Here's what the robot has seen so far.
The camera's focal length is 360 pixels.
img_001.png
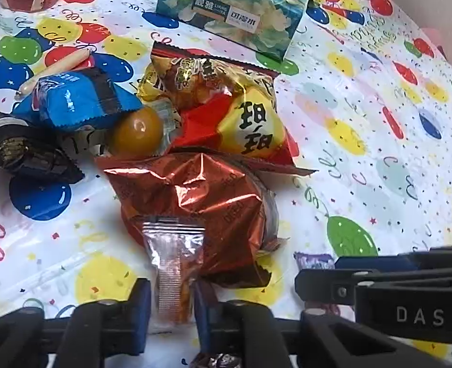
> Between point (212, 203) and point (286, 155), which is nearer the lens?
point (212, 203)
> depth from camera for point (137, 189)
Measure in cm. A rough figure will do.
17 cm
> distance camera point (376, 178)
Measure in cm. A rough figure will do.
31 cm
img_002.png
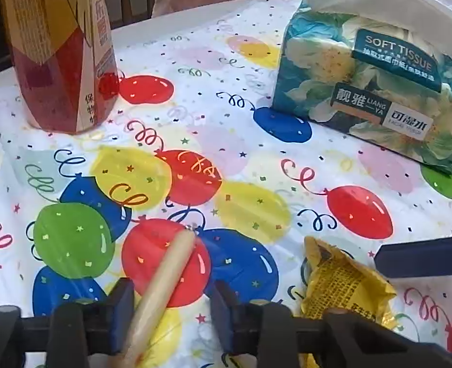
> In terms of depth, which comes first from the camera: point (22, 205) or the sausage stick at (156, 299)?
the sausage stick at (156, 299)
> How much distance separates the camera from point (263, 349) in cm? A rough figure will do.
8 cm
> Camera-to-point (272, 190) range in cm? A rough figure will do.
22 cm
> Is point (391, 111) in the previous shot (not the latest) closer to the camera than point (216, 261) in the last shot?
nope
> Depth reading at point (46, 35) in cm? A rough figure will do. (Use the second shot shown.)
18 cm
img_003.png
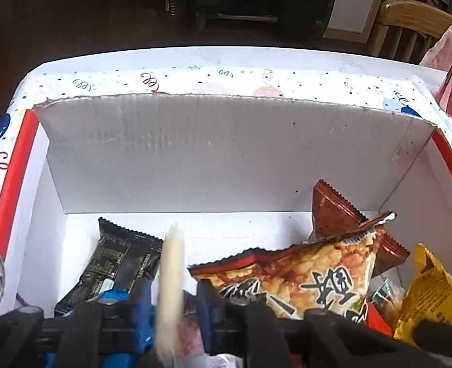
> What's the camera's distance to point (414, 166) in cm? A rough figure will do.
26 cm
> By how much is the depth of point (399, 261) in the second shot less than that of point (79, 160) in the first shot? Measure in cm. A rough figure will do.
5 cm
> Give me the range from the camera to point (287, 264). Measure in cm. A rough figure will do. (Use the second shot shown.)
18 cm
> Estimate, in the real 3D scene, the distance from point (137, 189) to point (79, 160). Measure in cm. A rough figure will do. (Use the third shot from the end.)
7 cm
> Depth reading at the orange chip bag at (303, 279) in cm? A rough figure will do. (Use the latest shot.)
15 cm
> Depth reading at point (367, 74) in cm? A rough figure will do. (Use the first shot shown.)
44 cm
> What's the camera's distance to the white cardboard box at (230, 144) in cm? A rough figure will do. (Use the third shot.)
23 cm
